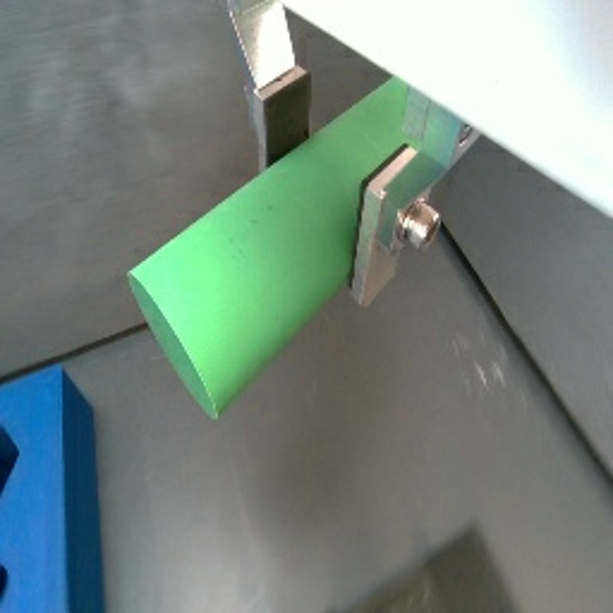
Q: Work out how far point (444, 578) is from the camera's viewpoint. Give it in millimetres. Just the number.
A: 230
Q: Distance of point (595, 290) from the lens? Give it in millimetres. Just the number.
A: 288
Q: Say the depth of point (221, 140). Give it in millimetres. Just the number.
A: 318
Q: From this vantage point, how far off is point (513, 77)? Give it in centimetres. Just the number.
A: 6.2
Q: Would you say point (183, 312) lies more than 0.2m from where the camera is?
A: no
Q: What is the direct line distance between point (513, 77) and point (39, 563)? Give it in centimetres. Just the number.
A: 25.7
